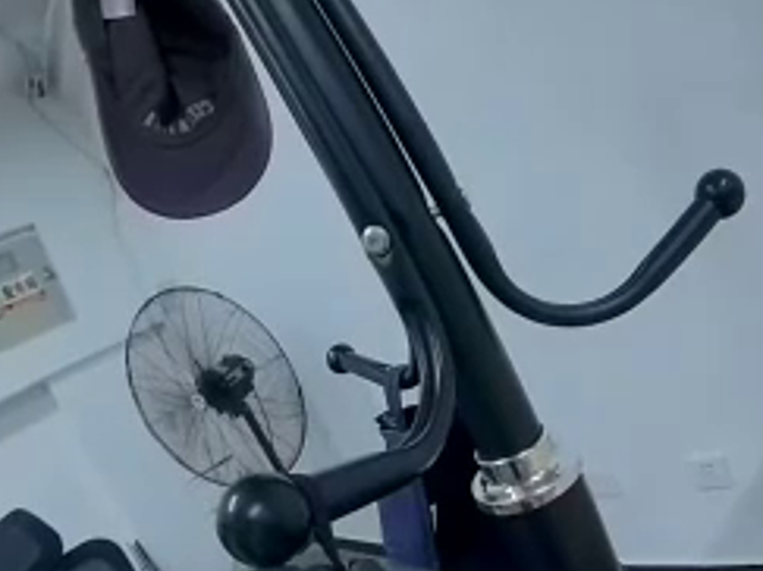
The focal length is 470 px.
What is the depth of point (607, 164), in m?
0.846
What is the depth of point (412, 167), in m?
0.197
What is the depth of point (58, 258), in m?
2.318
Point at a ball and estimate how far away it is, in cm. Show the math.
Position in the image: (259, 519)
Opposite edges: (218, 522), (312, 522)
Size in pixels = 312 - 218 = 94 px
Physical size ≈ 2.4 cm
Depth = focal length * physical size / size in pixels = 470 * 2.4 / 94 = 12.0 cm
